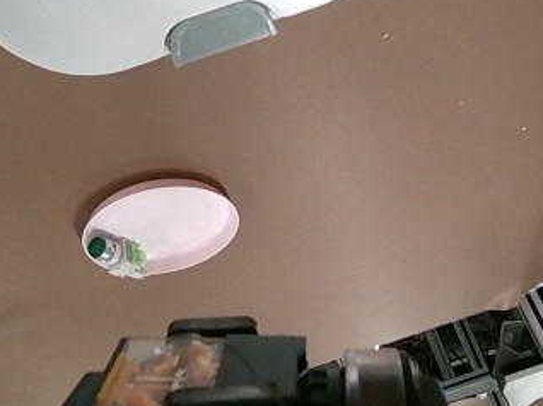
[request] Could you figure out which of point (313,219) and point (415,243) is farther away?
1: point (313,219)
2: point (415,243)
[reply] 2
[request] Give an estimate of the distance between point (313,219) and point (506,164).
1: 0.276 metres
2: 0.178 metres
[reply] 1
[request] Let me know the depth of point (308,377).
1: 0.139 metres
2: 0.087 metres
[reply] 1
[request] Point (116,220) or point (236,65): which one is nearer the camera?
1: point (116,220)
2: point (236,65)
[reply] 2
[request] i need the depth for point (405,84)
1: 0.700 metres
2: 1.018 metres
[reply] 1
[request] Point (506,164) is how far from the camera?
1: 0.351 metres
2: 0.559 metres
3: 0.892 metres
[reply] 3
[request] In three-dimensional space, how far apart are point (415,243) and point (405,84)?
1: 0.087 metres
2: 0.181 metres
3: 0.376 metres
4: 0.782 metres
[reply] 3
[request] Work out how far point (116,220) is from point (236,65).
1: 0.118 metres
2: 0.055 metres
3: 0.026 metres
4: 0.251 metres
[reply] 4
